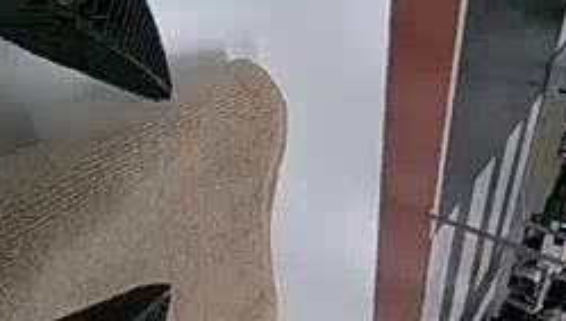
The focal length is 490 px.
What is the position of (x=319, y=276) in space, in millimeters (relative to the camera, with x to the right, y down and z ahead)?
(34, 107, 449)

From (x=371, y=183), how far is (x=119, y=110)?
0.284 m

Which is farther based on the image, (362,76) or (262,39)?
(362,76)

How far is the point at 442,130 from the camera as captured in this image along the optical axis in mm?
3404

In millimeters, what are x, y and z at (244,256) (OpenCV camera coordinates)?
(-24, 61, 317)

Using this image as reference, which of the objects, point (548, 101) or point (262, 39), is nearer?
point (262, 39)

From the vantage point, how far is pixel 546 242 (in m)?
7.382

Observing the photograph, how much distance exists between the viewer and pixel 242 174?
29.4cm

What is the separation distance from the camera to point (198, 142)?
0.262 metres

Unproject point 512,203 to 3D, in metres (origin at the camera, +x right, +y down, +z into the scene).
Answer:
(3.151, 0.585, 6.381)

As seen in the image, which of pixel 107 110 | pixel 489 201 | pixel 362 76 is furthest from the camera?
pixel 489 201

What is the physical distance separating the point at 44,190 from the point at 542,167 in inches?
328.87

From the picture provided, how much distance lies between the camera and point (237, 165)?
0.288 meters

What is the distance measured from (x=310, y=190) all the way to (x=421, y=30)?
100.47 inches

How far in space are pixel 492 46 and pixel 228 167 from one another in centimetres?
391.1

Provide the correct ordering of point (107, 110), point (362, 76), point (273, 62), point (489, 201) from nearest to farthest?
point (107, 110), point (273, 62), point (362, 76), point (489, 201)

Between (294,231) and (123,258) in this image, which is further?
(294,231)

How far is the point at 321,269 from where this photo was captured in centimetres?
45.0

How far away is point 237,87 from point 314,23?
0.090m

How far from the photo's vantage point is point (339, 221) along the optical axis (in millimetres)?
447

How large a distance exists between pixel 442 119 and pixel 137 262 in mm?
3327

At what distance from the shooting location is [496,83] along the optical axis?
4109mm

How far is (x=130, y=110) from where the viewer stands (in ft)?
0.799
